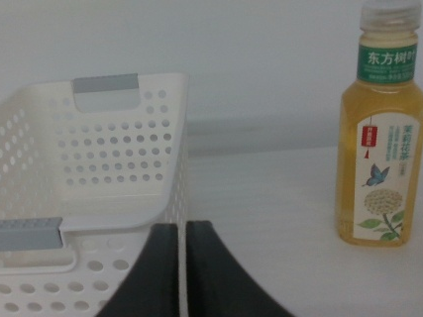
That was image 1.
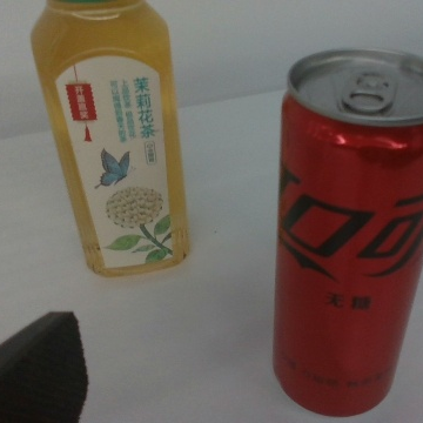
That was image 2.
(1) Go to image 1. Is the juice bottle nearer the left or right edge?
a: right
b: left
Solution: a
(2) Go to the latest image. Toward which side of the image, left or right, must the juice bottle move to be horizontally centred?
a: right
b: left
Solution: a
